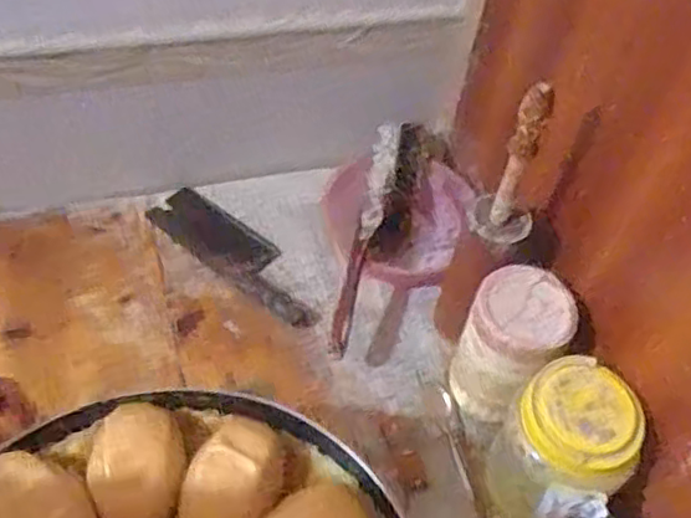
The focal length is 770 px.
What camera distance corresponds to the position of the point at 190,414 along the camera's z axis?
72.7 cm

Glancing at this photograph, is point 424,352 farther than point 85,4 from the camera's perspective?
Yes

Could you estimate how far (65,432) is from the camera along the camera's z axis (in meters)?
0.72

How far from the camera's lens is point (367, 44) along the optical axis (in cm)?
102.5

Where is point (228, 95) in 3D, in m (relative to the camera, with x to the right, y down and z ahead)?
(-0.158, -0.222, 1.038)

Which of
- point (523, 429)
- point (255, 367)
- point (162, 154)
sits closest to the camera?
point (523, 429)

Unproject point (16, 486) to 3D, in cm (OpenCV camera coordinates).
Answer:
(-27.8, 19.2, 67.3)

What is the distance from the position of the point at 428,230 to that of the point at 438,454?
0.33 metres

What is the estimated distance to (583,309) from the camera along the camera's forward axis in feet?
2.92

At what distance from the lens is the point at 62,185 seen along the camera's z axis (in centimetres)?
109.1

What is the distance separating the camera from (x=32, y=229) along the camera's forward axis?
1.05 m

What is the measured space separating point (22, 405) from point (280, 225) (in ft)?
1.52

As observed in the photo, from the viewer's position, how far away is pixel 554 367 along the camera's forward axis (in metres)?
0.80

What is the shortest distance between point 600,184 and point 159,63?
0.55 m

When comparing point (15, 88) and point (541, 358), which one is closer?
point (541, 358)

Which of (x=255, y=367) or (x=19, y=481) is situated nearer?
(x=19, y=481)

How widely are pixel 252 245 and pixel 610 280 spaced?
1.630 ft

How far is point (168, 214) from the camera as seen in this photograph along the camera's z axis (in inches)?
44.17

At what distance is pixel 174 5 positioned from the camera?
2.930ft

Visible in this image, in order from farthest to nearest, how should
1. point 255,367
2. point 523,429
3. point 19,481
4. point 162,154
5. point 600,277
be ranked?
point 162,154, point 255,367, point 600,277, point 523,429, point 19,481

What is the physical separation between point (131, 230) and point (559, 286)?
0.59 meters

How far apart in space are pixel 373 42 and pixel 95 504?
0.66 metres

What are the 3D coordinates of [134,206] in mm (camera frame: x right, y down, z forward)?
(-304, -76, 1123)
